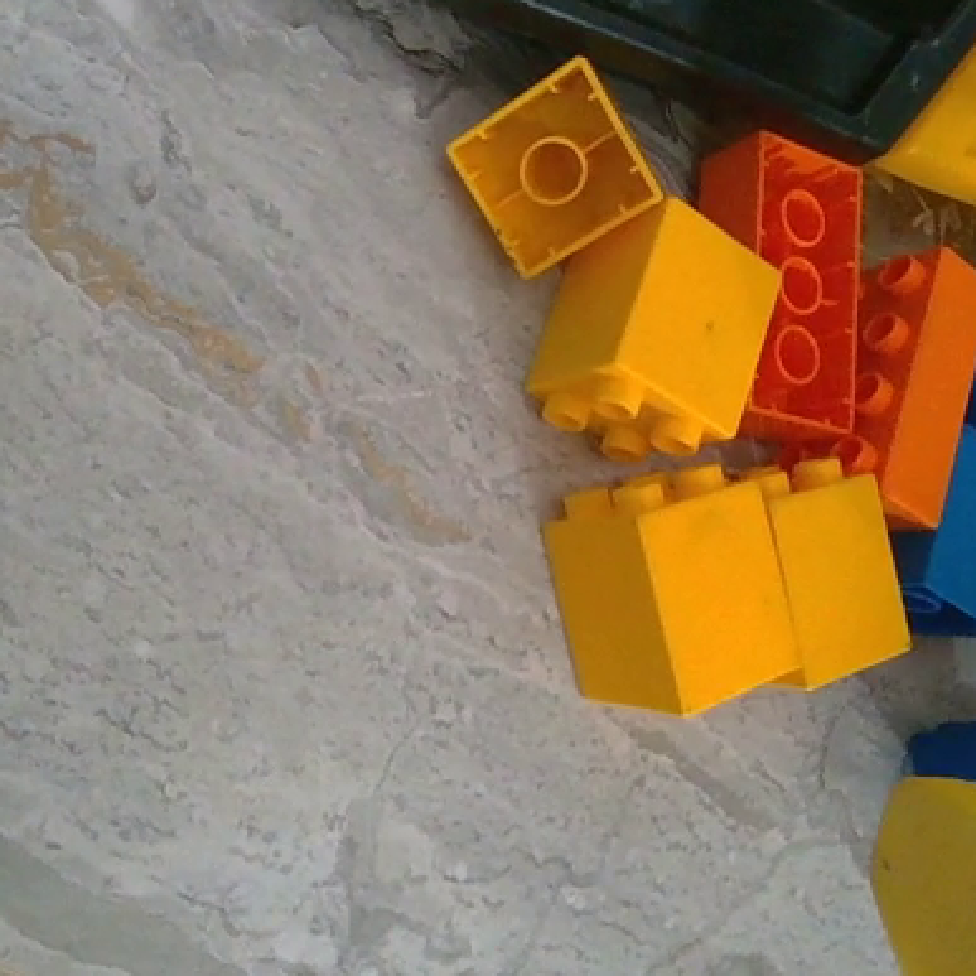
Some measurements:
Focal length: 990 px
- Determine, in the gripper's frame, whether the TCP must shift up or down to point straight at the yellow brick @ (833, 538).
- down
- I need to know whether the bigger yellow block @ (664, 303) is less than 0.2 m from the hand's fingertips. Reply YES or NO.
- YES
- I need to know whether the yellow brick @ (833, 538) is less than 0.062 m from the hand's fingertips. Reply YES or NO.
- NO
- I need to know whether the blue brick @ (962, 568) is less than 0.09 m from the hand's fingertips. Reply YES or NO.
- NO
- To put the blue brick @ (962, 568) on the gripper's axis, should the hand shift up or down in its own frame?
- down
